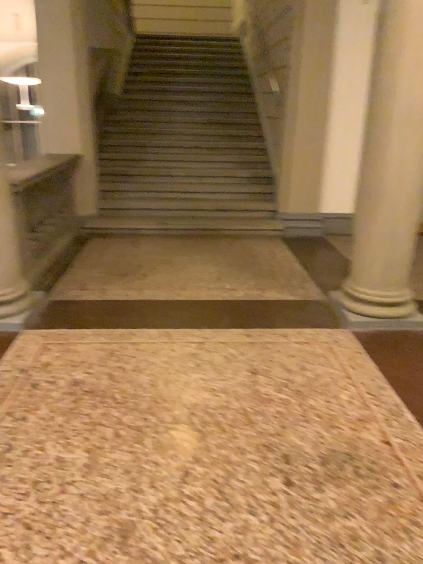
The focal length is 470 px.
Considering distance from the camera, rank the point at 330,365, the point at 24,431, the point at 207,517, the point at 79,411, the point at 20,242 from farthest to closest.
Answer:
the point at 20,242 → the point at 330,365 → the point at 79,411 → the point at 24,431 → the point at 207,517

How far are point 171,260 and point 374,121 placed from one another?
222 cm

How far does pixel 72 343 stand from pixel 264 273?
1.88m

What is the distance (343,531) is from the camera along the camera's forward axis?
1.65m

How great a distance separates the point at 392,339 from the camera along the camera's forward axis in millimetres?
3021

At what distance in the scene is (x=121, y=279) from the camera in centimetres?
395

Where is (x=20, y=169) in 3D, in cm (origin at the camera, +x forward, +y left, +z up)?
(423, 172, 95)

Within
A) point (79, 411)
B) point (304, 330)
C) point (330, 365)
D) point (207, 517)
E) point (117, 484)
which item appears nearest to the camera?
point (207, 517)

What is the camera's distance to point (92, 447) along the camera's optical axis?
2.01m

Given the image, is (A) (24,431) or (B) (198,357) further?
(B) (198,357)

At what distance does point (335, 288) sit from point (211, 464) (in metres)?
2.16

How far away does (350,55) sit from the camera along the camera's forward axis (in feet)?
9.56

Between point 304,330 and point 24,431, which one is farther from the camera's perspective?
point 304,330

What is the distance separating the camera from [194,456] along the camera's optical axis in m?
1.98

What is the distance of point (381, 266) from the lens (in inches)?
126

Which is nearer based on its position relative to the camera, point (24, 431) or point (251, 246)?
point (24, 431)

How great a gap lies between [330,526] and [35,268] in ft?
9.61

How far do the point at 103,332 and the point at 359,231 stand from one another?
6.00 feet

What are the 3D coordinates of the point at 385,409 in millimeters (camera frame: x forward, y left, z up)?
(2322, -863, -661)

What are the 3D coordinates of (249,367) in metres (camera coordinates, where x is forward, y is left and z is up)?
(2.67, -0.22, -0.52)

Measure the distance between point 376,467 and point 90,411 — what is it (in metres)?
1.30

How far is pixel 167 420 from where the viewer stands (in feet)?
7.20

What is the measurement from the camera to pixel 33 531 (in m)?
1.62
